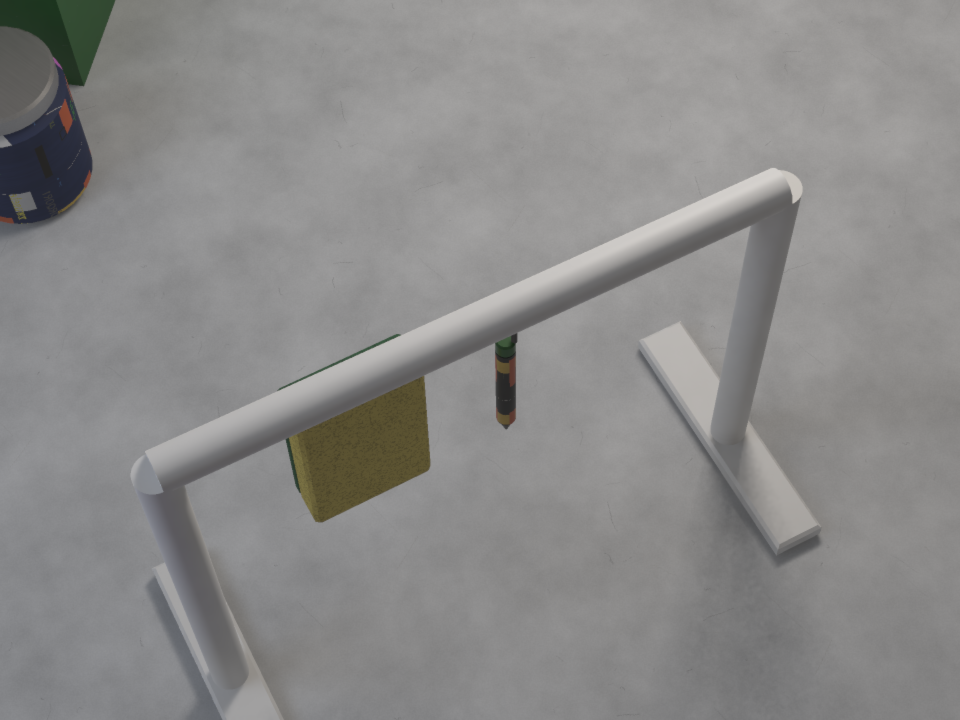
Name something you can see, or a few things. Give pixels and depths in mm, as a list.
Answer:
- pen (505, 381): 885 mm

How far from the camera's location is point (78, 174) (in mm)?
1171

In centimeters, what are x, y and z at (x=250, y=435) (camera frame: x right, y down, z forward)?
(-10.1, 3.3, 79.7)

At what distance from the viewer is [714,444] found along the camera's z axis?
3.536 ft

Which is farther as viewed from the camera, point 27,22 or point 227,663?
point 27,22

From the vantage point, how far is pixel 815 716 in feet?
3.296

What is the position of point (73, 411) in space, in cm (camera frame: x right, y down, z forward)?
(-25.0, 3.2, 111.0)

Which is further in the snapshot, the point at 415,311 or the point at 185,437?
the point at 415,311

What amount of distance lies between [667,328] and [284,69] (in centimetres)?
33.3

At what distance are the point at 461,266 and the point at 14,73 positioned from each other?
30.1cm

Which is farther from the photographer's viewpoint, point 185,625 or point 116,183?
point 116,183

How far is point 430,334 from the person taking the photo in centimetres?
81.9

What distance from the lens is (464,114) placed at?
1.221 m

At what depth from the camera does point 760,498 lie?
105.9 cm

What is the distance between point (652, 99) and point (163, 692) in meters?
0.512

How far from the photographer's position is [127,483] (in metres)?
1.084

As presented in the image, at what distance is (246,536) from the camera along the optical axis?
1065 mm
